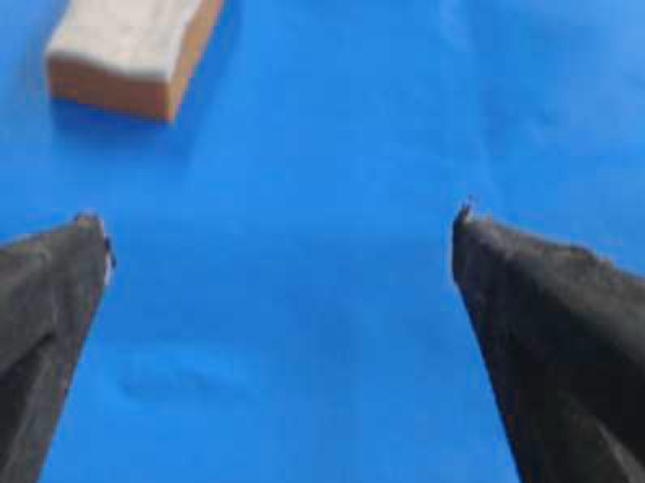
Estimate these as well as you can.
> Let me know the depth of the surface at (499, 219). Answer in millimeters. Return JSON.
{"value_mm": 420}
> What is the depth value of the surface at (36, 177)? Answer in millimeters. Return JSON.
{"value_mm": 406}
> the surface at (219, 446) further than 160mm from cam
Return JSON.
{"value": true}
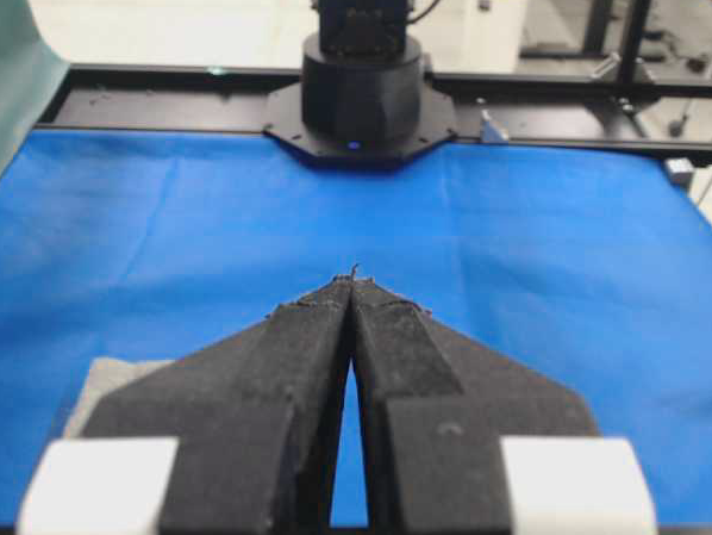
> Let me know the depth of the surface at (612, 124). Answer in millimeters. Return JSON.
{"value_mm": 857}
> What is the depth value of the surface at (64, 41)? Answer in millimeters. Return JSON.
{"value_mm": 2678}
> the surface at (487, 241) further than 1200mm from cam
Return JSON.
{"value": false}
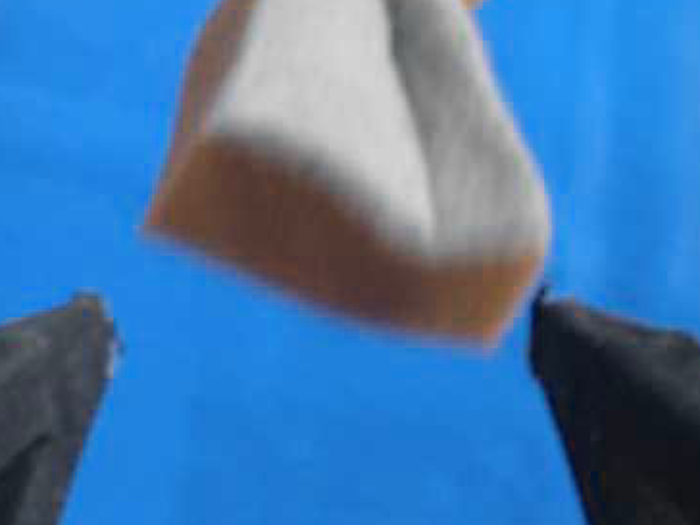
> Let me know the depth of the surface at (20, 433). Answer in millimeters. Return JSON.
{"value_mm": 130}
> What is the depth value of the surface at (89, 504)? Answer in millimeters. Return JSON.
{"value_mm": 299}
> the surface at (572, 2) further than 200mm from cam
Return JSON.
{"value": true}
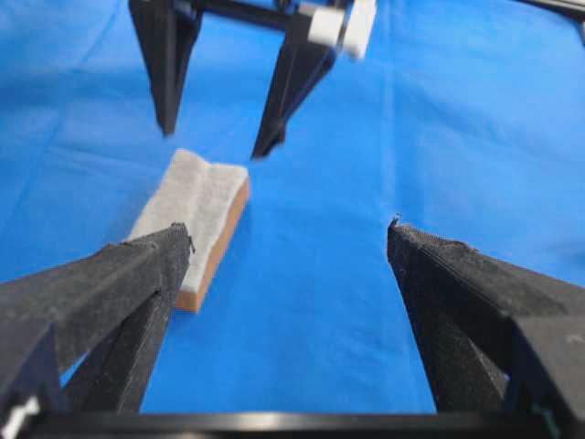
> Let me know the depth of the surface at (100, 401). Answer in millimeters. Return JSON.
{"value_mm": 124}
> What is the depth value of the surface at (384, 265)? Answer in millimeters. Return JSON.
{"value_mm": 401}
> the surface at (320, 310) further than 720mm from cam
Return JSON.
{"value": false}
